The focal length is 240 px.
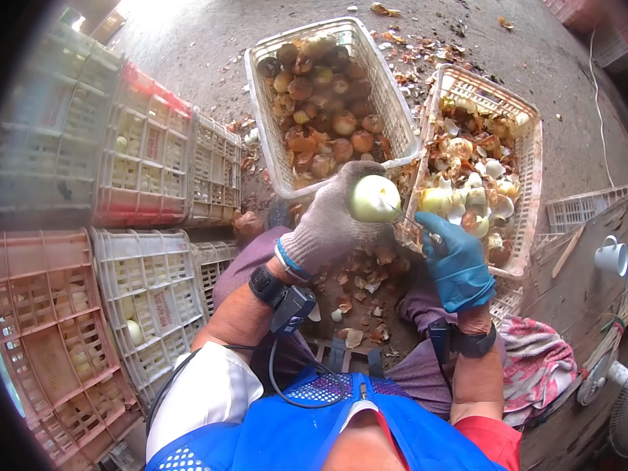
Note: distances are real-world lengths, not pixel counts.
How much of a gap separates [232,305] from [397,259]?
1.850ft

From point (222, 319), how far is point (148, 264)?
0.798ft

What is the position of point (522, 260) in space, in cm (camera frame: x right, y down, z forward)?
(52.0, 6.0, 43.8)

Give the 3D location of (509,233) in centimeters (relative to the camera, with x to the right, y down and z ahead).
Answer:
(54.8, -1.0, 51.8)

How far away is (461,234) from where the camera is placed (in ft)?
0.831

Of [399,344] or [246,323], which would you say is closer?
[246,323]

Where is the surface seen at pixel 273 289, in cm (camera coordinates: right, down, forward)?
(-5.2, 6.7, 29.5)

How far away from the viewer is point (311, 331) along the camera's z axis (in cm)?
78.8

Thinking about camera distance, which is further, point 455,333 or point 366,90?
point 366,90

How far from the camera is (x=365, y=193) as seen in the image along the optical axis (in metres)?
0.270

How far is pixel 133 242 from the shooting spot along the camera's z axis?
0.374 meters

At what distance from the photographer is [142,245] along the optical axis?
390 mm

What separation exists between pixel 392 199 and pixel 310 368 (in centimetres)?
31.6

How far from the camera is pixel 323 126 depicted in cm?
71.1

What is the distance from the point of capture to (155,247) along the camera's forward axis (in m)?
0.431

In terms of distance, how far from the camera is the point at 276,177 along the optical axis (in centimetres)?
52.8

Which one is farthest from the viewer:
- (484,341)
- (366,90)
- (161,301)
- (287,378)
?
(366,90)

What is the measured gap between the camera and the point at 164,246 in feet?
1.488

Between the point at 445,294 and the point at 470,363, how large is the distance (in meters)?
0.114

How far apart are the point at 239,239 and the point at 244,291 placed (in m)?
0.474

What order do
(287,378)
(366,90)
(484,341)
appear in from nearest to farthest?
(484,341) → (287,378) → (366,90)

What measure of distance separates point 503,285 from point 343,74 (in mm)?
796
